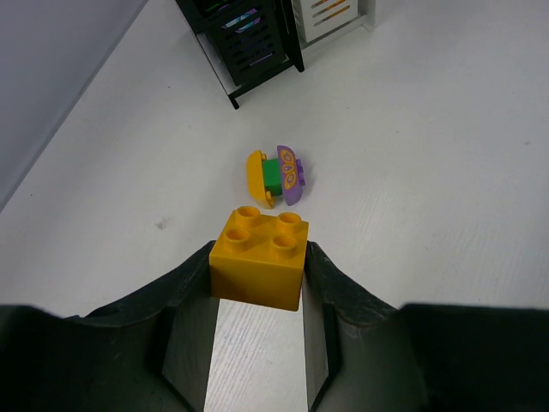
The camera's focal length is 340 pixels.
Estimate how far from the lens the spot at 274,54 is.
~0.415 meters
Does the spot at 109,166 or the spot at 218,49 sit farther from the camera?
the spot at 109,166
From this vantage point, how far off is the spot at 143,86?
~0.506 meters
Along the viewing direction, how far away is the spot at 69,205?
~0.463 meters
